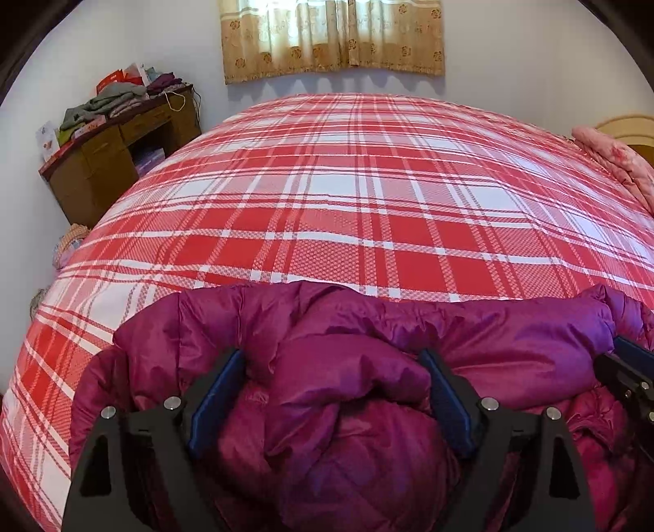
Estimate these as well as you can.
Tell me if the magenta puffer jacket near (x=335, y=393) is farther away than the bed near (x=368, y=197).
no
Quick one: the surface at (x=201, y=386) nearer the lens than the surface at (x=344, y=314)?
yes
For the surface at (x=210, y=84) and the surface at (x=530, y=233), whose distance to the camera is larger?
the surface at (x=210, y=84)
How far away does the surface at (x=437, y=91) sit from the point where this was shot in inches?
about 49.9 inches
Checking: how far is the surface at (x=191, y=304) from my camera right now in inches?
about 4.2 inches
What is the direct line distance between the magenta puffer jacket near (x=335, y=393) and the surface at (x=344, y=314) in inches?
about 1.3 inches
